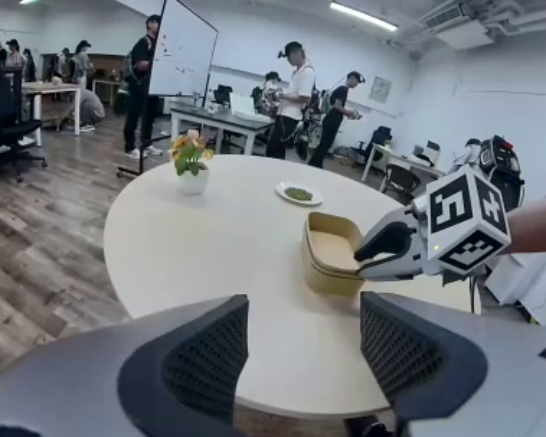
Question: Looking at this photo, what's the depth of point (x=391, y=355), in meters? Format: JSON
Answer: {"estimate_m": 0.088}

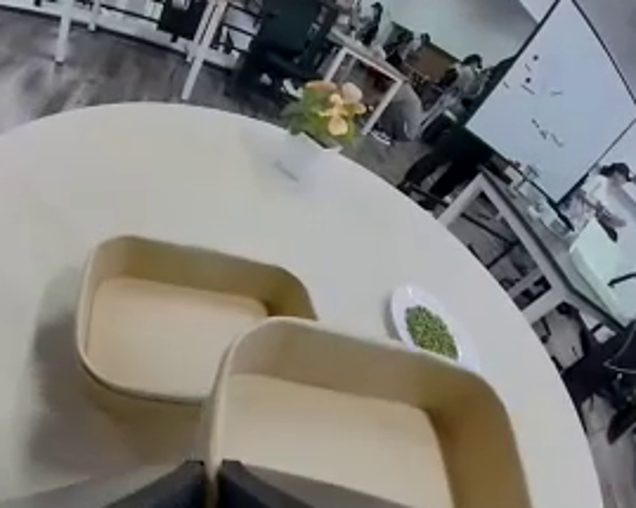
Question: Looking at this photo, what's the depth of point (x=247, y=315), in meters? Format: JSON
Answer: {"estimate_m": 0.289}

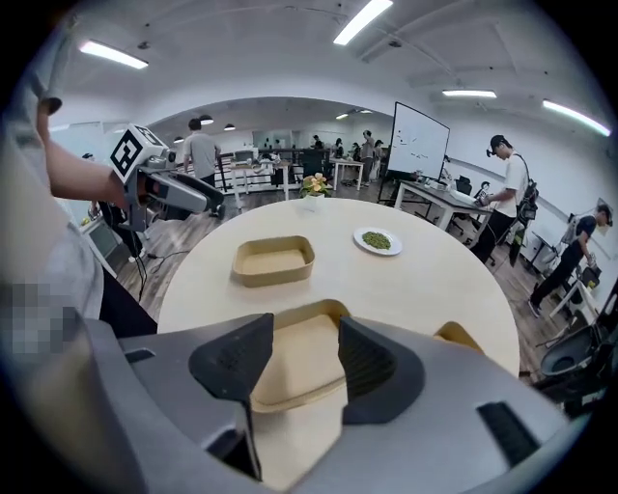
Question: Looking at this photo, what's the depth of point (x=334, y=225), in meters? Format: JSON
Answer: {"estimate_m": 0.526}

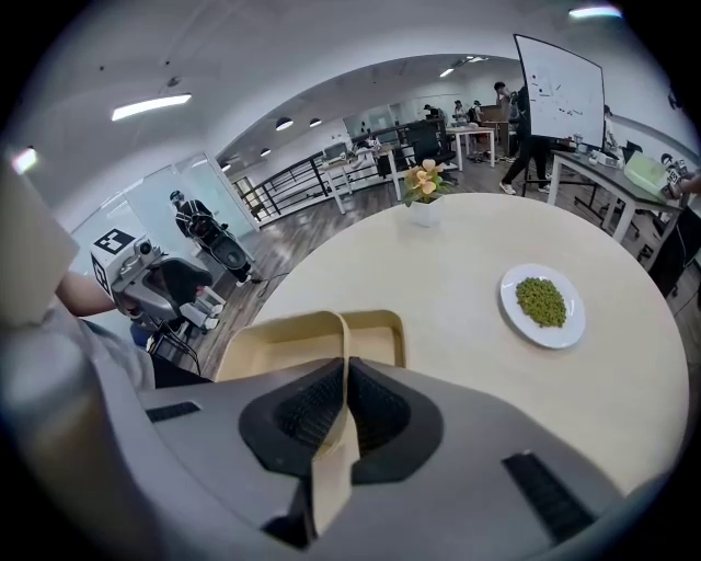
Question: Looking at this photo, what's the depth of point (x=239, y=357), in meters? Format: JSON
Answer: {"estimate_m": 0.171}

